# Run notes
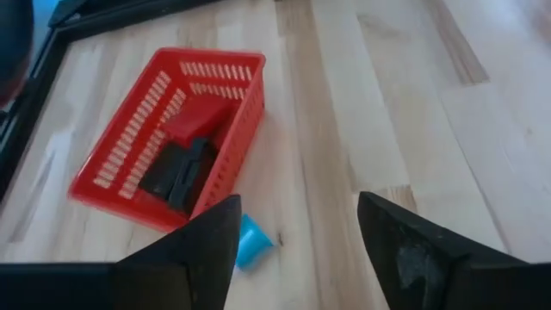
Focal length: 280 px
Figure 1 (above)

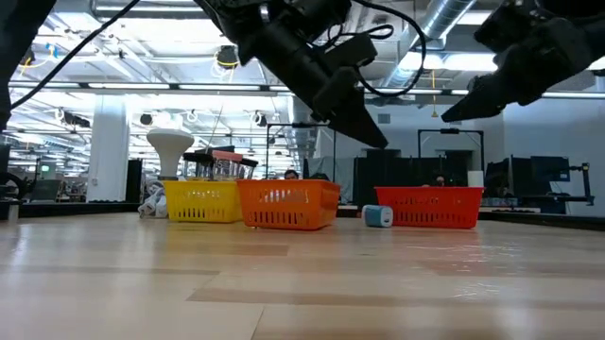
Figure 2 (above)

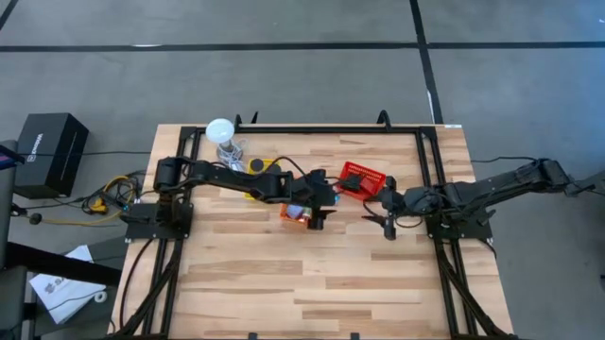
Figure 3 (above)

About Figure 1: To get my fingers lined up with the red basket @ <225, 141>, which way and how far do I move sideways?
My estimate is 47 mm left.
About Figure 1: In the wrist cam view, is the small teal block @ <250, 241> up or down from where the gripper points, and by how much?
Offset is 66 mm down.
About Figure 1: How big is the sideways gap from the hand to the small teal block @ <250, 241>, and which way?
About 29 mm left.
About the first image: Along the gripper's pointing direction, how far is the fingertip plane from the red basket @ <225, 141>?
About 92 mm along the axis.
